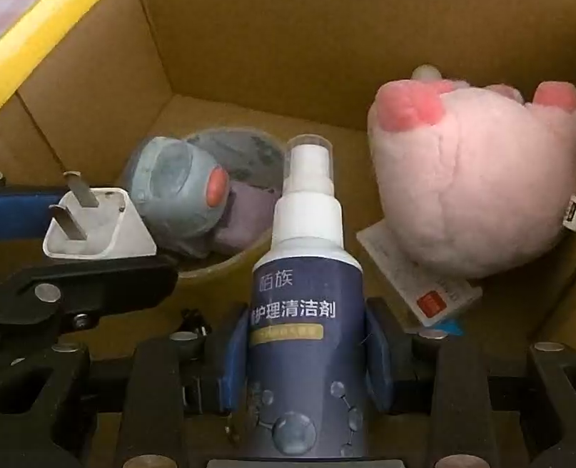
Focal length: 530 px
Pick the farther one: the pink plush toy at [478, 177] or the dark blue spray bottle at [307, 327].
The pink plush toy.
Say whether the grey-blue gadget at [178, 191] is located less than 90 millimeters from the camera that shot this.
No.
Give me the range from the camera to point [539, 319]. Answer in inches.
7.8 inches.
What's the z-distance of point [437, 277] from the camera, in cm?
21.8 centimeters.
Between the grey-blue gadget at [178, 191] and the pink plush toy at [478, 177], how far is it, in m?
0.113 meters.
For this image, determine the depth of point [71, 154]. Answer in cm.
24.9 centimeters.
